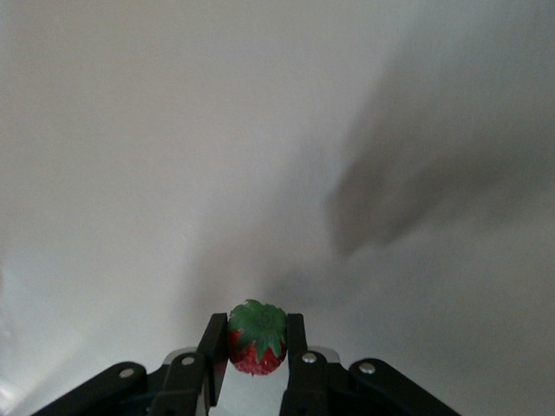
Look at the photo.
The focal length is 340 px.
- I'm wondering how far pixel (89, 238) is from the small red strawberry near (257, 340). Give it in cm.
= 22.8
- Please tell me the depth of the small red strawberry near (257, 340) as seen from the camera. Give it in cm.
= 14.6
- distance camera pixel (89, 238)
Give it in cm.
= 30.3
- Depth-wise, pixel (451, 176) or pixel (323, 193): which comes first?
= pixel (451, 176)
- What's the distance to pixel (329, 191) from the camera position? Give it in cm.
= 18.7
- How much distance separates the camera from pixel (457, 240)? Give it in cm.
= 16.7
